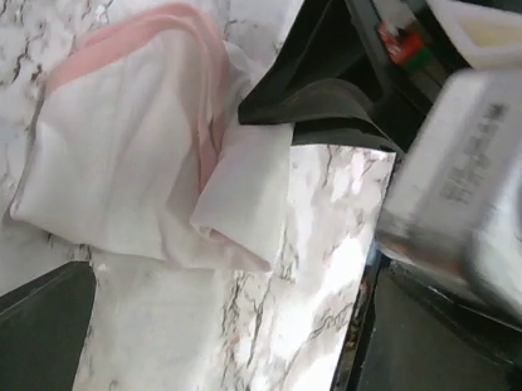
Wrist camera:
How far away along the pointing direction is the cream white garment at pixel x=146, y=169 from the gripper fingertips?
0.070 metres
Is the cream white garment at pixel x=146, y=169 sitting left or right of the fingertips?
left
